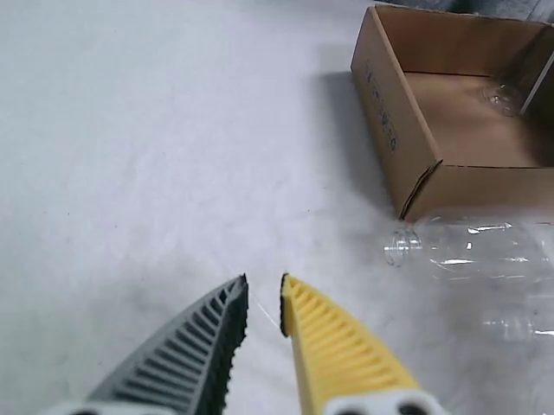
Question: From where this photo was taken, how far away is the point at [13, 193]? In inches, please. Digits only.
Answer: 8

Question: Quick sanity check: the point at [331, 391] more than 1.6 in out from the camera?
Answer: Yes

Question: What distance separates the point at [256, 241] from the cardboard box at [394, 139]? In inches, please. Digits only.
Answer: 4

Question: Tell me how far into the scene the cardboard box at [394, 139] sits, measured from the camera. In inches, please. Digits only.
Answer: 10

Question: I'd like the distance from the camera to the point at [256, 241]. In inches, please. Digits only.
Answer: 8

